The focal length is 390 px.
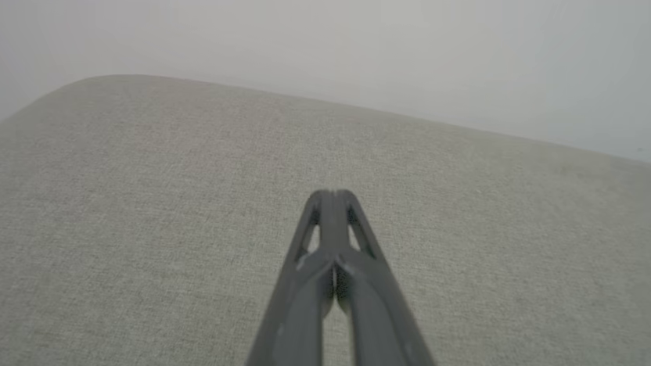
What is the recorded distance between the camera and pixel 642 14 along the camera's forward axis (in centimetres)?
55.4

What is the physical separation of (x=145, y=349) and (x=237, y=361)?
0.049 metres

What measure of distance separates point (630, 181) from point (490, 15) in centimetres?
33.2

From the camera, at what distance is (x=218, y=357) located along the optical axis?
0.687 feet

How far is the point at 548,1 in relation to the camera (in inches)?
21.54

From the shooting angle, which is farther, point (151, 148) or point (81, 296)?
point (151, 148)

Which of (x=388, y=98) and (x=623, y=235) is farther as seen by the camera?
(x=388, y=98)

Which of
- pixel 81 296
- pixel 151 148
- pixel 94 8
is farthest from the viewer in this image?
pixel 94 8

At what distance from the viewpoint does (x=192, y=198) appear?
0.293 metres

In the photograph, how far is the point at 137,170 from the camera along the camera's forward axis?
0.317 m

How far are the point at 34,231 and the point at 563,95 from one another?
2.446 ft

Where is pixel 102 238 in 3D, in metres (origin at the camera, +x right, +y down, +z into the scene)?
(-0.147, 0.037, 0.262)

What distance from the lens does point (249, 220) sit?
0.279 metres

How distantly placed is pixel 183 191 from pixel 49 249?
0.091 m

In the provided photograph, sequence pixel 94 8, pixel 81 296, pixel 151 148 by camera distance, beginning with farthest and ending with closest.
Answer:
pixel 94 8, pixel 151 148, pixel 81 296

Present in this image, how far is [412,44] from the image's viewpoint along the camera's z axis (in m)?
0.594

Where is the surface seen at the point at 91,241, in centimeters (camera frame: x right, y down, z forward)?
(-15.4, 3.8, 25.9)

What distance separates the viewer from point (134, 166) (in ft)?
1.051

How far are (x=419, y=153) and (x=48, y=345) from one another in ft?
1.005

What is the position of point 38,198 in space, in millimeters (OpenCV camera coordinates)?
(-213, 11, 288)

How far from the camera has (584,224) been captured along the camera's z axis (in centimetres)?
30.5

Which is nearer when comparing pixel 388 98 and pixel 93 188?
pixel 93 188

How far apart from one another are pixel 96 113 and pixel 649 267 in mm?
503
